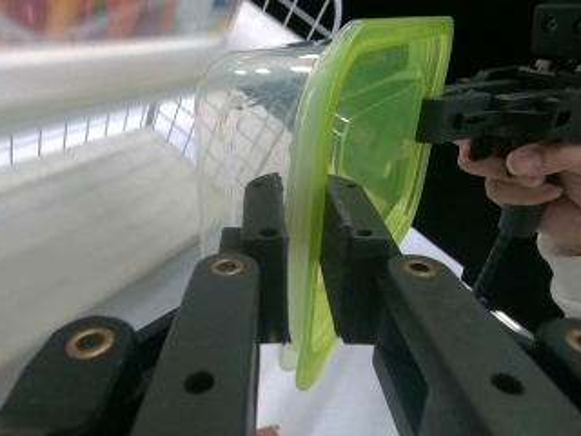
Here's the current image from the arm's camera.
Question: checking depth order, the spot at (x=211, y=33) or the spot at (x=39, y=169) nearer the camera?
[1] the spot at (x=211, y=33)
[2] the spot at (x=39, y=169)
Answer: 1

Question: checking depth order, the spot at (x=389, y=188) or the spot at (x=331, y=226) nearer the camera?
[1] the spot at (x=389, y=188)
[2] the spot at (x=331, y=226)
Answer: 2

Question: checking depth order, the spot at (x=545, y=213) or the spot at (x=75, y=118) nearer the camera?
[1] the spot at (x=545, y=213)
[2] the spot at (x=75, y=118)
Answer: 2

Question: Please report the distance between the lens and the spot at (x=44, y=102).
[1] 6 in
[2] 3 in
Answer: 1

